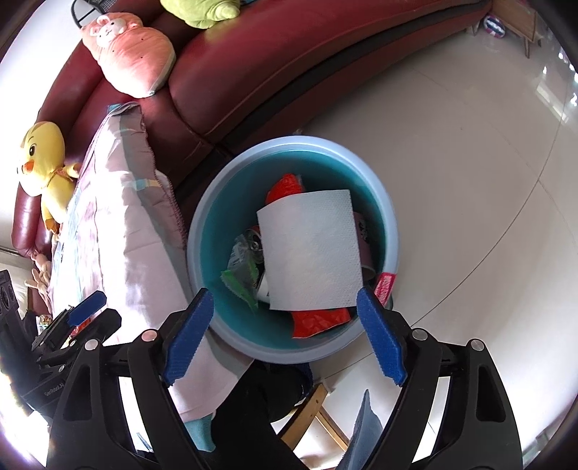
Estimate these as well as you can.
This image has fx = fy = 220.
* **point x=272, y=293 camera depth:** 269mm
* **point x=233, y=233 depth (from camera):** 311mm
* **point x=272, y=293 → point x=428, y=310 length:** 469mm
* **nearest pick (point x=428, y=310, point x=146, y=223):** point x=146, y=223
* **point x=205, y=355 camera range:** 185mm
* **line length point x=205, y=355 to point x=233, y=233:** 174mm
